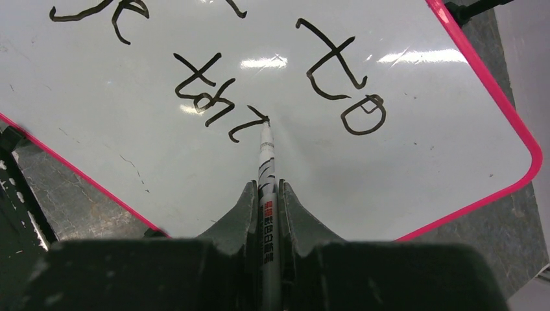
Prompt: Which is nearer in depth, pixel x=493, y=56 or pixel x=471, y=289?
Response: pixel x=471, y=289

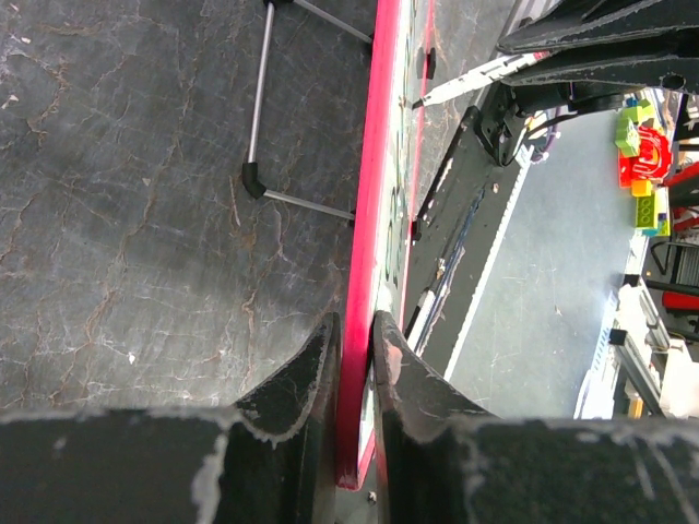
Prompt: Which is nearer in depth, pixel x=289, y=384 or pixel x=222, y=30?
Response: pixel x=289, y=384

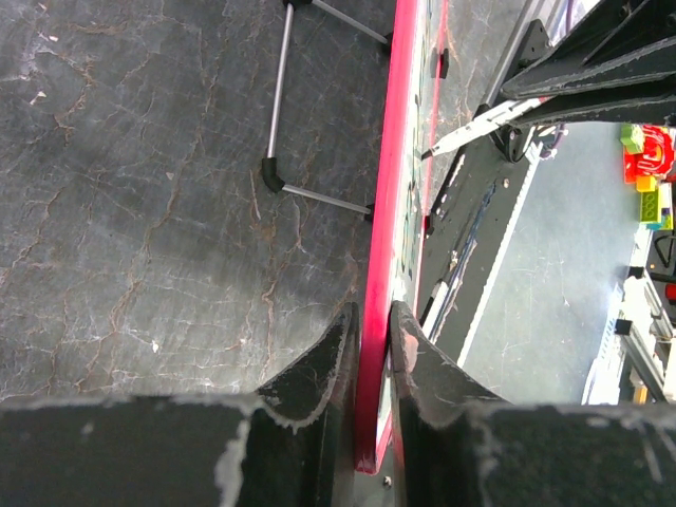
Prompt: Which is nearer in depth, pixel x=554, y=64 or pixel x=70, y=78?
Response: pixel x=554, y=64

